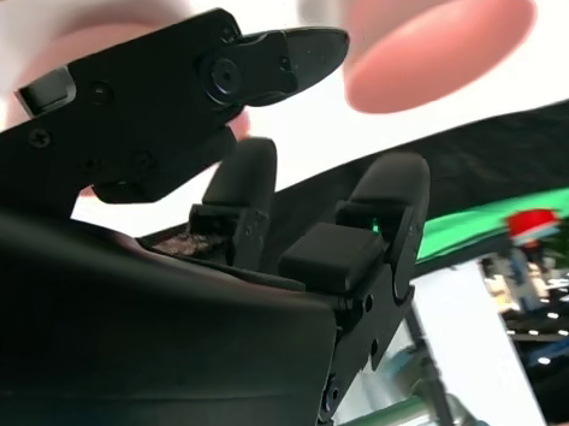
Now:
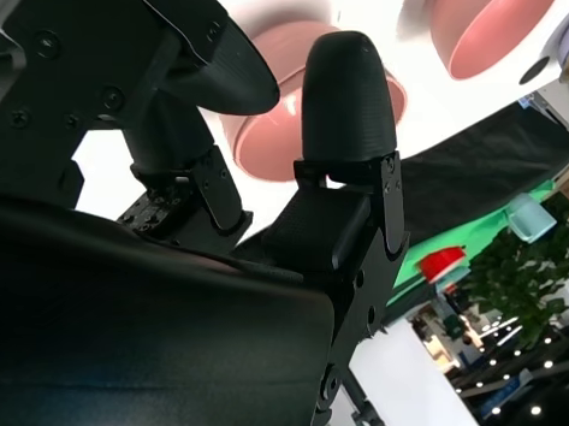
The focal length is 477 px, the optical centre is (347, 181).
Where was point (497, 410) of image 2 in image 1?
[546, 361]
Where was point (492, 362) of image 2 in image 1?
[552, 315]
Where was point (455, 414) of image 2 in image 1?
[503, 359]
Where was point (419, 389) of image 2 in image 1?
[473, 327]
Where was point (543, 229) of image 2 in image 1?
out of view
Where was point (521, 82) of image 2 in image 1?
out of view
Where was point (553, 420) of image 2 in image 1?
out of view
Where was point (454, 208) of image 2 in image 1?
[556, 170]
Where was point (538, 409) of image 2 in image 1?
out of view
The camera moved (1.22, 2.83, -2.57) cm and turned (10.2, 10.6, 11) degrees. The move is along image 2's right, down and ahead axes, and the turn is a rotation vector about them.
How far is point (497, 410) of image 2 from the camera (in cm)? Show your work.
Same point in image 1: (546, 361)
Lens distortion: small
Corrected for the turn = (546, 361) rotated by (-10.2, -10.6, -11) degrees = (499, 415)
Parallax in y = 415 − 410 = 5 px, too small to triangulate
Estimated depth ≈ 497.0 cm
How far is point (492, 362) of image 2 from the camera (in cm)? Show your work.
Same point in image 1: (552, 315)
Lens distortion: small
Corrected for the turn = (552, 315) rotated by (-10.2, -10.6, -11) degrees = (492, 365)
Parallax in y = 365 − 362 = 3 px, too small to triangulate
Estimated depth ≈ 510.6 cm
